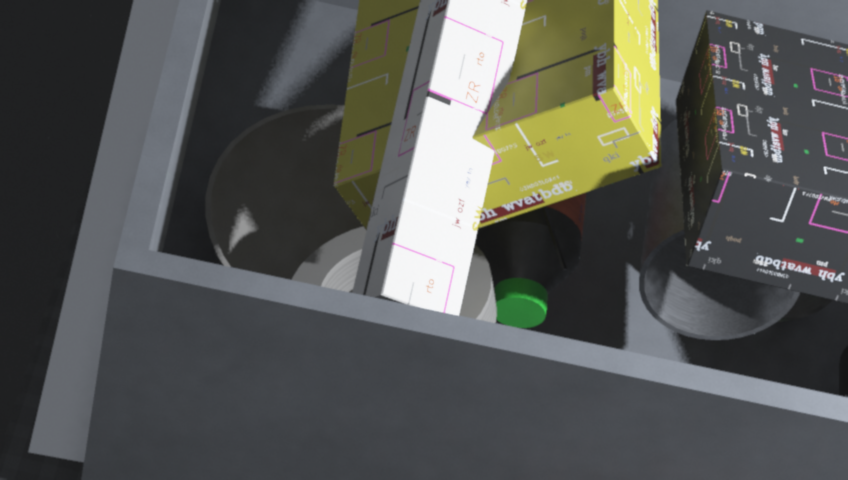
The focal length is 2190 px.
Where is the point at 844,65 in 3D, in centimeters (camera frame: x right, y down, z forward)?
(23.2, -9.6, 120.6)

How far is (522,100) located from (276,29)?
1.035 feet

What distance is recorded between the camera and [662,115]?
140.6 centimetres

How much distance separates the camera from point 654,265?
1.232 meters

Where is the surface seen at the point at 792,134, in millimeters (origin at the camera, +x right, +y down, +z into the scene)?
(190, -54, 1125)

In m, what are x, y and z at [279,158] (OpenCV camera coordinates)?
(-0.086, -0.048, 1.296)

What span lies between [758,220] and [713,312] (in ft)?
0.499

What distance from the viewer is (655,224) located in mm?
1200

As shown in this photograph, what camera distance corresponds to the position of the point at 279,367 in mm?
1043

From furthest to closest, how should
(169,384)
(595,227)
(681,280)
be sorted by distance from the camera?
(595,227), (681,280), (169,384)

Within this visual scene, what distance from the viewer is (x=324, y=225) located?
1.293m

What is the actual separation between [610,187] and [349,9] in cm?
20.5

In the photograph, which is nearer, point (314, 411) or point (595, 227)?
point (314, 411)

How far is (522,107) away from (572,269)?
155 mm

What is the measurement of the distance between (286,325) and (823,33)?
50.8cm

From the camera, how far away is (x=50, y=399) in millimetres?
1200

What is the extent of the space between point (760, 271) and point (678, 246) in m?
0.155

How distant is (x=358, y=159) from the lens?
1.143m

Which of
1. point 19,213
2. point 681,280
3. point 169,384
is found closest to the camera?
point 169,384

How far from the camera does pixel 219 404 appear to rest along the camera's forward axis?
1076 mm

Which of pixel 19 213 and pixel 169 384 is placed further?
pixel 19 213

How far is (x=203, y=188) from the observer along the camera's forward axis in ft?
4.264

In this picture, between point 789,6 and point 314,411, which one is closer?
point 314,411
